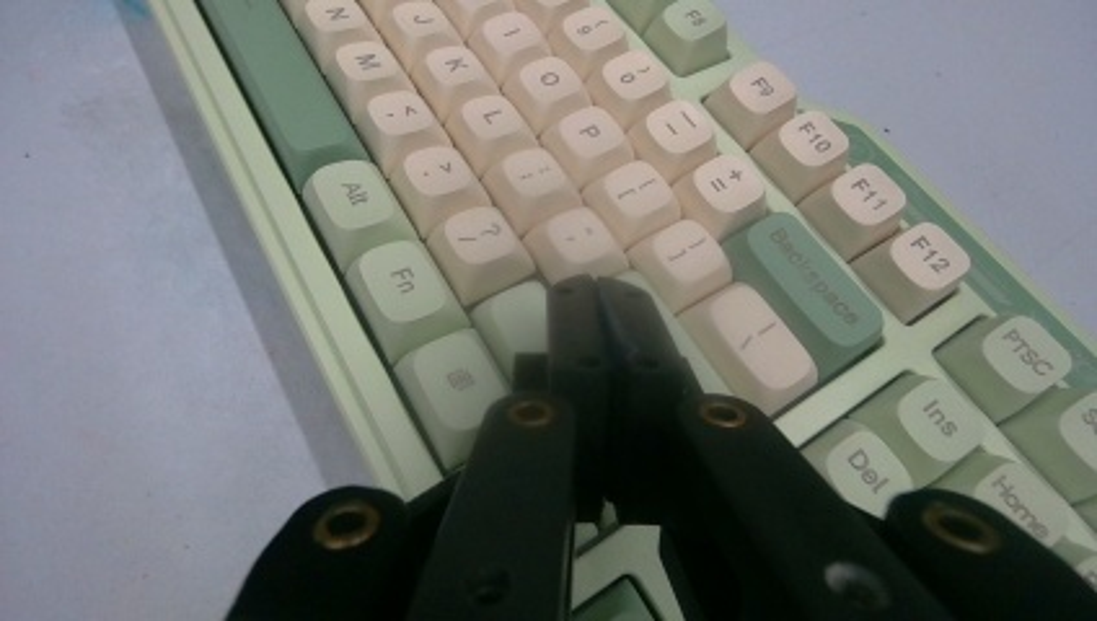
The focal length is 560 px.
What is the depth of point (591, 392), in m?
0.079
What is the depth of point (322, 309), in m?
0.111
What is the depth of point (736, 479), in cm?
6.1
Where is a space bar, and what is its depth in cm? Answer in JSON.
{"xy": [306, 125], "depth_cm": 12.6}
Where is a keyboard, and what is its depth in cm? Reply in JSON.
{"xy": [482, 148], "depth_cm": 12.9}
